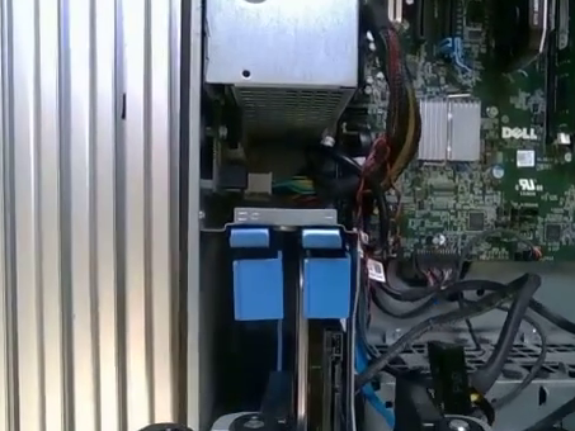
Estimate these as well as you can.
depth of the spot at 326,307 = 21.6 cm
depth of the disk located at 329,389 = 22.1 cm
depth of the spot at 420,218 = 35.6 cm
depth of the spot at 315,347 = 22.1 cm
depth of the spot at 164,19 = 36.9 cm
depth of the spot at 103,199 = 36.1 cm
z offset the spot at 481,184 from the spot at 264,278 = 14.3 cm
